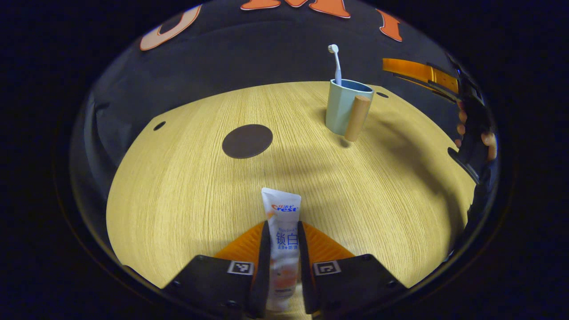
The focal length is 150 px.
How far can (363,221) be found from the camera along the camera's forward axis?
0.150 metres

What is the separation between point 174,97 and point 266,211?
1.974 feet

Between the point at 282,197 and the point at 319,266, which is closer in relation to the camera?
the point at 319,266

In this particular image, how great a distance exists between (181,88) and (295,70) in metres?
0.448

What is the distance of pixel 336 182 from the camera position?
19.3cm

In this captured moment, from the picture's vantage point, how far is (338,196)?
178 mm

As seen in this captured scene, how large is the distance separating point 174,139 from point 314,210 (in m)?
0.385

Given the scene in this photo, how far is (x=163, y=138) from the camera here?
0.307m

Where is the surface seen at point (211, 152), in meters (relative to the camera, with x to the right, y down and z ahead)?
(-0.140, -0.025, 0.248)

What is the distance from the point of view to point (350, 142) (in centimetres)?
24.7

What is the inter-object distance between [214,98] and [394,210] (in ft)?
2.059

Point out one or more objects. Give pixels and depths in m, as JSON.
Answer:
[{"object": "toothpaste", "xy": [282, 231], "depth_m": 0.133}]

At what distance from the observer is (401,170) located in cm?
19.7

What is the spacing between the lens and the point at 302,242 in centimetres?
10.3

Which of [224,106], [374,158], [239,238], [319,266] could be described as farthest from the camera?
[224,106]

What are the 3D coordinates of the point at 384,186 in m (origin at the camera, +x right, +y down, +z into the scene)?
(0.157, 0.039, 0.181)

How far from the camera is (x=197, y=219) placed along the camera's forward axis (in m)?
0.161

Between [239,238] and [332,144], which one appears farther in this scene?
[332,144]
